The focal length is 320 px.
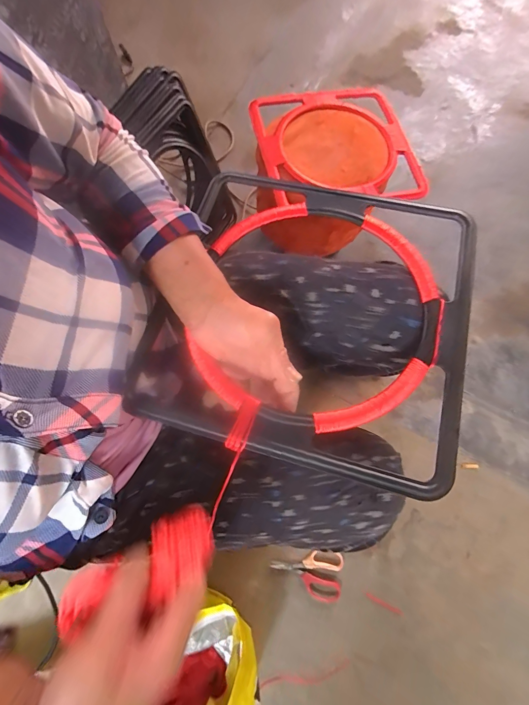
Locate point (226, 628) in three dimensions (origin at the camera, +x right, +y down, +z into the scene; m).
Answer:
(-0.059, 0.433, 0.497)

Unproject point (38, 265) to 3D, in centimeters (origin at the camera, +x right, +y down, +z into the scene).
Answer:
(-15.2, -5.8, 21.3)

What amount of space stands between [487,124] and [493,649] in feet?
4.95

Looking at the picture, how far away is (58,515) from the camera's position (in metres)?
0.28

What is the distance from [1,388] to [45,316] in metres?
0.05

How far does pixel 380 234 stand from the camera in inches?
14.47

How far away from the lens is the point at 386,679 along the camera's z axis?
0.61 metres

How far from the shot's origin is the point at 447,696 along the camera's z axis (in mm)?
612

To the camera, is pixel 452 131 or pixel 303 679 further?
pixel 452 131

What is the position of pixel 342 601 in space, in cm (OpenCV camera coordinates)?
(15.6, 49.8, 63.3)

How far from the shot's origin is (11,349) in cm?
20.5

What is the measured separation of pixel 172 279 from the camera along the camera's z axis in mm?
316

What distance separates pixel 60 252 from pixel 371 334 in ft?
0.97

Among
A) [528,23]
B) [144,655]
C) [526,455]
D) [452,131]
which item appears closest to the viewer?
[144,655]

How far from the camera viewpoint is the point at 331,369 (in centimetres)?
45.2

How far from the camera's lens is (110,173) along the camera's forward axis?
0.988 feet

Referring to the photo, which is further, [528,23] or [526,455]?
[528,23]

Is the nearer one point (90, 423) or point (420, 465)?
point (90, 423)

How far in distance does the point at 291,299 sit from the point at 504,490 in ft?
2.32

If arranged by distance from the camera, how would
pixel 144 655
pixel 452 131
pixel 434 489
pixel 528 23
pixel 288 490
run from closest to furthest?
pixel 144 655, pixel 434 489, pixel 288 490, pixel 452 131, pixel 528 23

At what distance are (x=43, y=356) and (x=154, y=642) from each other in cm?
21.5

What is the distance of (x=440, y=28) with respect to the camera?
4.267ft

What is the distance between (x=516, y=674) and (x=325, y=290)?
0.87m
